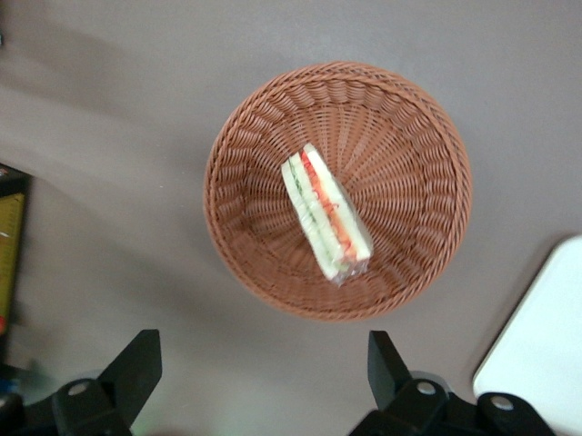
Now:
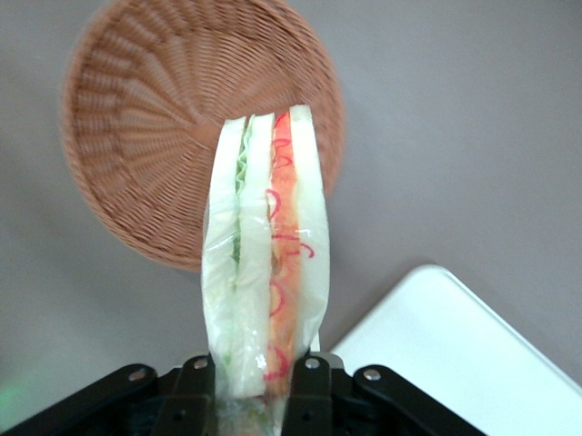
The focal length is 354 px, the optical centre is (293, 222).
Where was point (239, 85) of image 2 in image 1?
[344, 147]
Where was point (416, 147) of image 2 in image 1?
[524, 139]
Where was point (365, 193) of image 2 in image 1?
[486, 196]
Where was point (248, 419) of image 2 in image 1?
out of view
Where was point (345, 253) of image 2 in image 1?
[483, 254]
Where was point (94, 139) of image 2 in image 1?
[237, 239]
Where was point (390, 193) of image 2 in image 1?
[511, 188]
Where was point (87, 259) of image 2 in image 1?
[255, 333]
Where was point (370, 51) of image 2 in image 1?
[454, 70]
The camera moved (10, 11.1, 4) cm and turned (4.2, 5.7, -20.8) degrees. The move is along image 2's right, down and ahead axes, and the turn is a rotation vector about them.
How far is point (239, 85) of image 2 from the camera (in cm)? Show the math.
Match in image 1: (344, 147)
Lens distortion: small
With the camera's turn undone = (344, 147) rotated by (-4.2, -5.7, 20.8) degrees = (327, 190)
Shift in y = 190 - 85 = 105 px
Pixels from centre = 190 - 222 = -32 px
Depth = (focal length * move down - pixels from centre * move ahead) / shift = (354 * 11.1 - (-32) * 4) / 105 = (3929.4 - (-128)) / 105 = 4057.4 / 105 = 38.6 cm
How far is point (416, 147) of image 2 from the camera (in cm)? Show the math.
Match in image 1: (524, 139)
Lens distortion: small
With the camera's turn undone = (524, 139) rotated by (-4.2, -5.7, 20.8) degrees = (485, 245)
Shift in y = 245 - 147 = 98 px
Pixels from centre = 245 - 222 = 23 px
Depth = (focal length * move down - pixels from centre * move ahead) / shift = (354 * 11.1 - 23 * 4) / 98 = (3929.4 - 92) / 98 = 3837.4 / 98 = 39.2 cm
